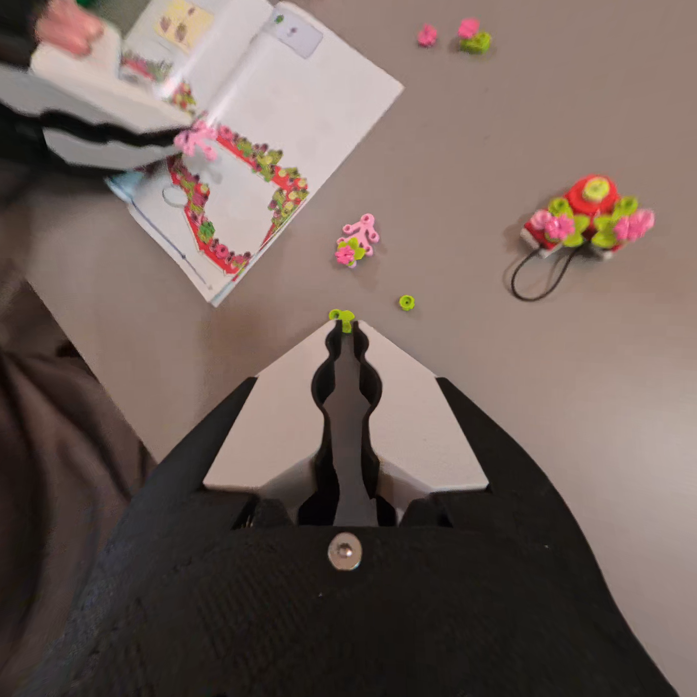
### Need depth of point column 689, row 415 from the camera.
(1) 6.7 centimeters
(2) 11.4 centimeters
2

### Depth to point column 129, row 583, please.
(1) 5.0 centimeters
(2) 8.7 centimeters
1

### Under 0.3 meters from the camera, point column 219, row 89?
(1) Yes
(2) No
1

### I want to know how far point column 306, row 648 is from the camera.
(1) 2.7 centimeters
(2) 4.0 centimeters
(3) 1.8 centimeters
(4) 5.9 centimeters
2

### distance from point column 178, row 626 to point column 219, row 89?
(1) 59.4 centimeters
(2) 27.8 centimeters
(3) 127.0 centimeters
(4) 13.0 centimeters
2

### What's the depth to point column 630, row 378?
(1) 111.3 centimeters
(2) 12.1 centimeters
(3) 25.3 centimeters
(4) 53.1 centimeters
2

